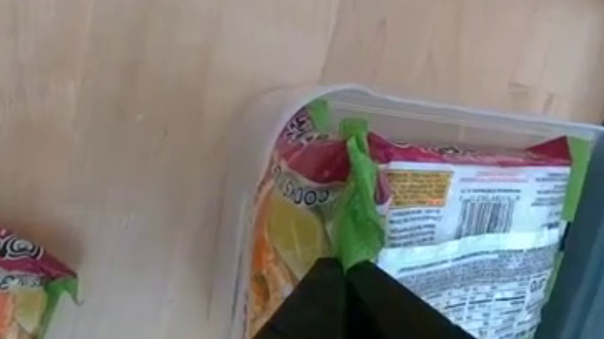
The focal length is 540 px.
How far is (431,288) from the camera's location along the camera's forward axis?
0.681 ft

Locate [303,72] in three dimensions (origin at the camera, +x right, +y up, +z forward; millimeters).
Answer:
(0, 40, 227)

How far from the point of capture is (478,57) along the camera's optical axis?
0.829ft

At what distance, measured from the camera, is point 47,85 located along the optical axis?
0.645 ft

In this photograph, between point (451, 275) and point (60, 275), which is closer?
point (60, 275)

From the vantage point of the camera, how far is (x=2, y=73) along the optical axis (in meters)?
0.191

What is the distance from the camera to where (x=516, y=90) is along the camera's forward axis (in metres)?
0.263

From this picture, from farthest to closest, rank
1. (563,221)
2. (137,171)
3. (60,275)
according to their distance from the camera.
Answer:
(563,221), (137,171), (60,275)

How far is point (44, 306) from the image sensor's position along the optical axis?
0.631 ft

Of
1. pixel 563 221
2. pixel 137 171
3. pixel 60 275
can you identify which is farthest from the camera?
pixel 563 221

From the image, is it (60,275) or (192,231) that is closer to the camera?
(60,275)

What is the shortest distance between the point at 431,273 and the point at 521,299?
2.60 inches

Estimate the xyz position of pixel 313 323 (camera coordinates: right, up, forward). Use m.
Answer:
(0.002, -0.021, 0.074)

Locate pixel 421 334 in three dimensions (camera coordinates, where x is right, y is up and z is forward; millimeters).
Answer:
(16, -22, 70)

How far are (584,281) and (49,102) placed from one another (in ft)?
0.866

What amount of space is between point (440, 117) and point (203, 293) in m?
0.134

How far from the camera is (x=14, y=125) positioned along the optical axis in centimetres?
19.6

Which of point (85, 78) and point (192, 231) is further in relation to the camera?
point (192, 231)

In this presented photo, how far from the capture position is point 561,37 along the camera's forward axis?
0.869 feet

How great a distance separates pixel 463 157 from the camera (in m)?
0.208

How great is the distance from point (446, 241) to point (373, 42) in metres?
0.090

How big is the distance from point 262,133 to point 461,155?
0.261 feet

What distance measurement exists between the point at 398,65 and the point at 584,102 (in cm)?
10.8
